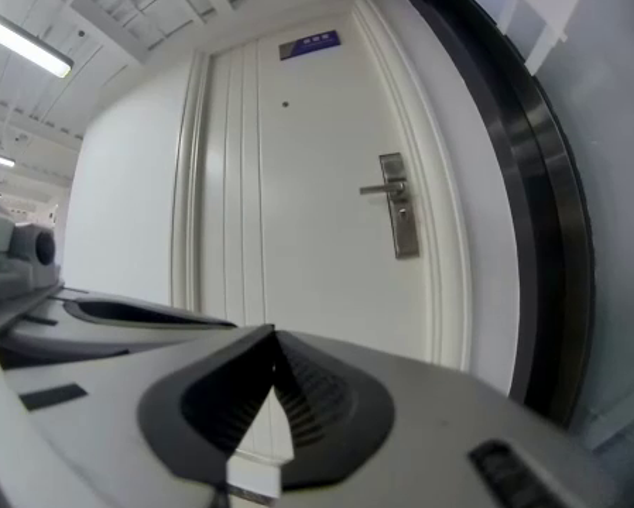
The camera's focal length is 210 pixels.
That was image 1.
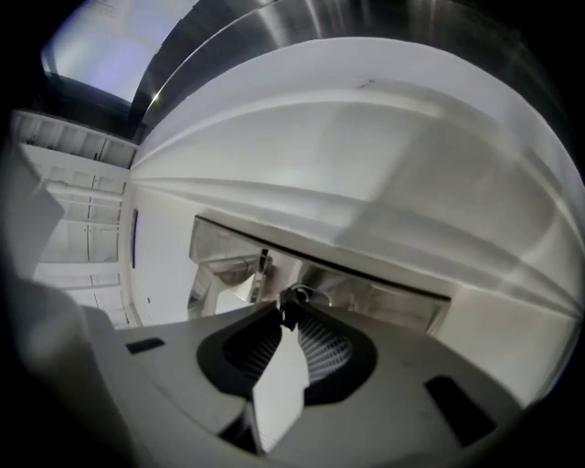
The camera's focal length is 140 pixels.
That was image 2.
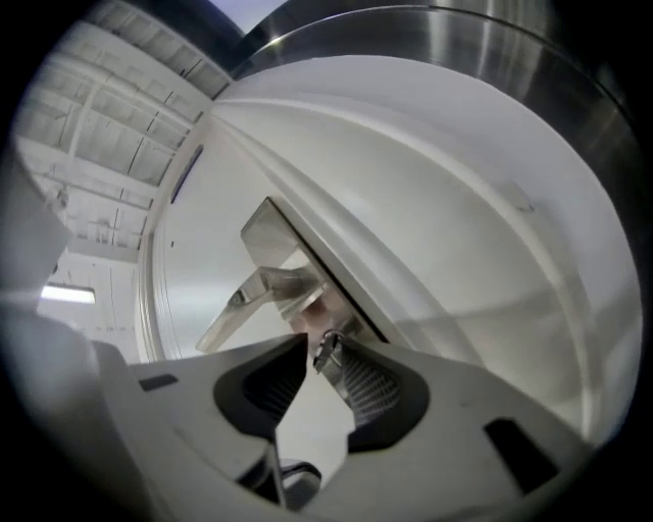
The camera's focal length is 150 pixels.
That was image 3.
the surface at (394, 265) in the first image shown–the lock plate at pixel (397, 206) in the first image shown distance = 17.6cm.
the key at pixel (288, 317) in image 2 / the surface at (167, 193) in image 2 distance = 27.7cm.
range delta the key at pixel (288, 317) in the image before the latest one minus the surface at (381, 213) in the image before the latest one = 3.0cm.
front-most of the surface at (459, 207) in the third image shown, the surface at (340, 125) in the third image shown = The surface at (459, 207) in the third image shown.
